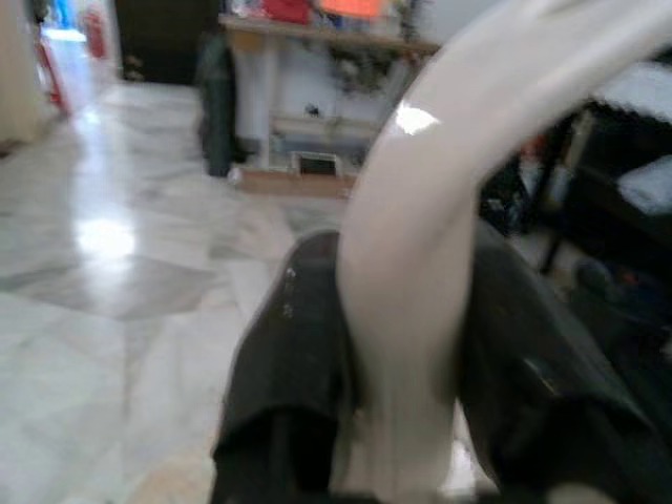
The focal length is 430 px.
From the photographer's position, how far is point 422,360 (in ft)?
0.222

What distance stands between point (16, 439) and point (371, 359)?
1077 mm

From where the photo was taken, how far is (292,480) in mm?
81

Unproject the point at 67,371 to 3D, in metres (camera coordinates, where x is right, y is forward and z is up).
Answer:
(-0.627, 0.983, -0.292)

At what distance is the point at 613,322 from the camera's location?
102.6cm

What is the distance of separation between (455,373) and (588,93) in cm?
6.6

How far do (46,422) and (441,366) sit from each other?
42.29 inches

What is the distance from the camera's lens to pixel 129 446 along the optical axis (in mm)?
856

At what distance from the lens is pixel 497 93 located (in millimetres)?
86

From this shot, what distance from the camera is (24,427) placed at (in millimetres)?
864

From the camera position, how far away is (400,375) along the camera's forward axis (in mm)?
69

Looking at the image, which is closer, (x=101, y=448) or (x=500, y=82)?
(x=500, y=82)

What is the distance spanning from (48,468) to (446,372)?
40.15 inches

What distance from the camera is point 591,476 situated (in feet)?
0.237

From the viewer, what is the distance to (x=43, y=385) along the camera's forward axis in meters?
0.944

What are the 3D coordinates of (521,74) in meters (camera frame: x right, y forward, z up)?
(0.037, 0.084, 0.034)

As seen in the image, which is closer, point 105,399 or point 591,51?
point 591,51

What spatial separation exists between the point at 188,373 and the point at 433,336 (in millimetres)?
1068

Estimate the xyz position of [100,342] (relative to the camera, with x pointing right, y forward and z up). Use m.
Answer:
(-0.600, 1.070, -0.246)

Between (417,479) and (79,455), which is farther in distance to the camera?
(79,455)
